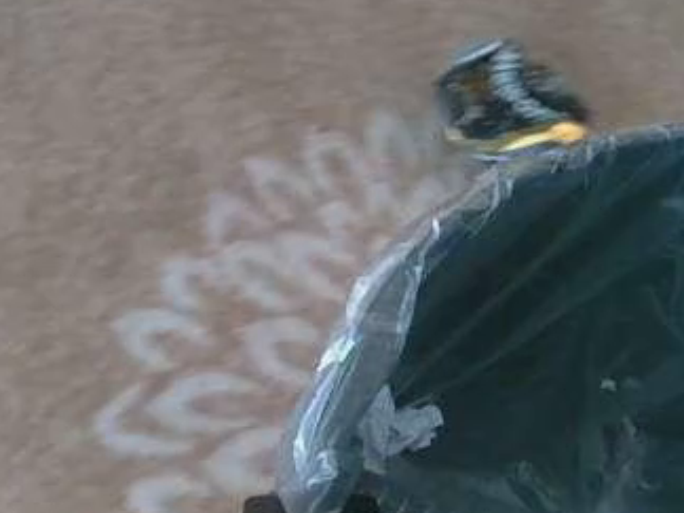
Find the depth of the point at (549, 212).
Roughly 0.218m from the viewpoint.
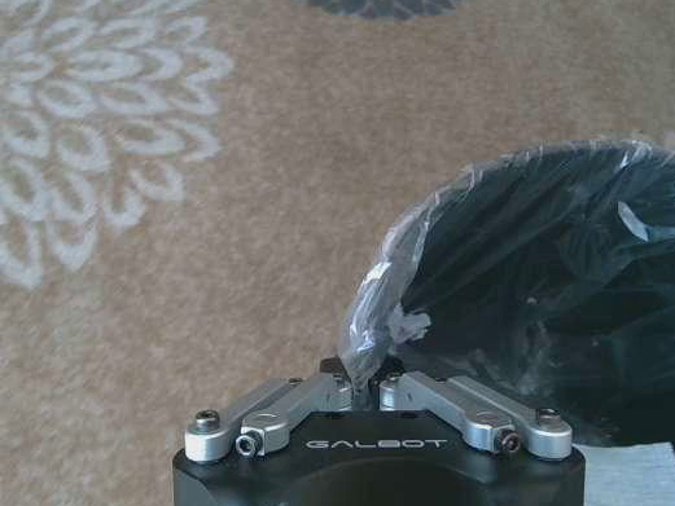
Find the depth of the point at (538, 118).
Roughly 0.569m from the viewpoint.
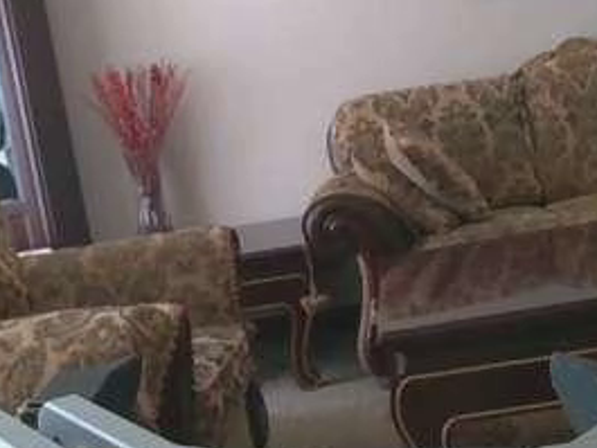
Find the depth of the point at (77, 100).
Roughly 3.778m from the viewpoint.
